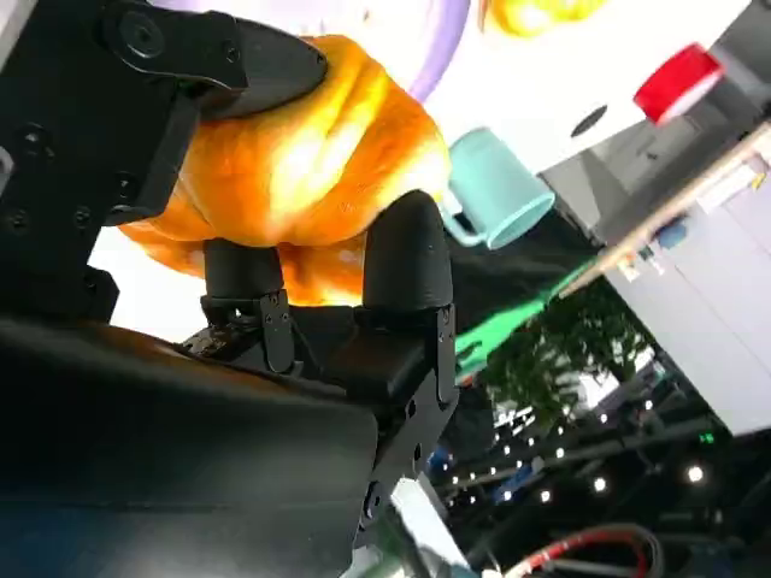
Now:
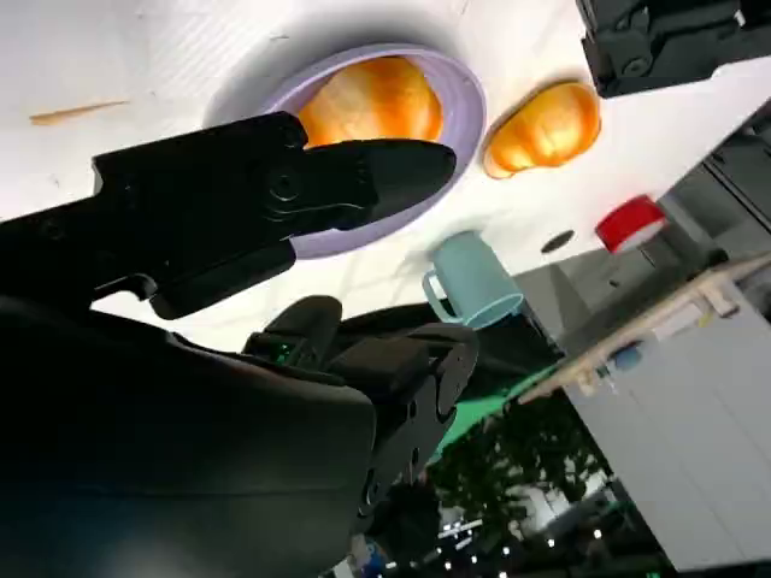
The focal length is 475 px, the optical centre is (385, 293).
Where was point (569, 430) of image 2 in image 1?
[613, 314]
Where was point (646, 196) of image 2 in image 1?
[696, 45]
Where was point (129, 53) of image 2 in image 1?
out of view
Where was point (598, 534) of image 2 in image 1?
[649, 404]
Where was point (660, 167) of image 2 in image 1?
[717, 0]
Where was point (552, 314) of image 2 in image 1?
[587, 205]
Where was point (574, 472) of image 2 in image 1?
[622, 353]
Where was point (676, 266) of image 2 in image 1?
[724, 125]
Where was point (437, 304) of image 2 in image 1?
[453, 221]
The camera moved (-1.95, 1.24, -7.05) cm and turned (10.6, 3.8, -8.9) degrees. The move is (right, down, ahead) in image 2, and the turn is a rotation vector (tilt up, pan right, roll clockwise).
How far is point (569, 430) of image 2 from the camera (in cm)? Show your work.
Same point in image 1: (613, 314)
Lens distortion: small
With the camera's turn undone = (613, 314) rotated by (-10.6, -3.8, 8.9) degrees = (569, 435)
Disparity in y = 435 − 430 = 5 px, too small to triangulate
Depth ≈ 393.9 cm
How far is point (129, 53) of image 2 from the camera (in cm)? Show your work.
Same point in image 1: out of view, so can't triangulate
Depth ≈ 21.6 cm
